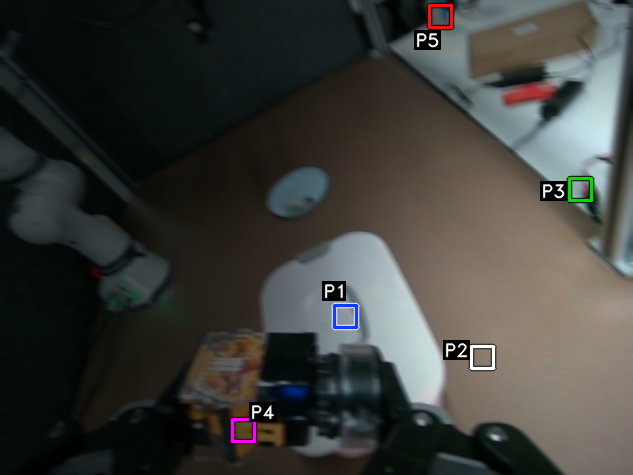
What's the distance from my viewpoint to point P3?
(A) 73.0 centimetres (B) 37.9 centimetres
A
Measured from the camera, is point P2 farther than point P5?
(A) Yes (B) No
B
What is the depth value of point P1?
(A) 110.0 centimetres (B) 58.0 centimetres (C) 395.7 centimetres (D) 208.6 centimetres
B
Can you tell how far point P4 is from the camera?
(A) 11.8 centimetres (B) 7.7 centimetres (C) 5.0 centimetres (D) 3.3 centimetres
A
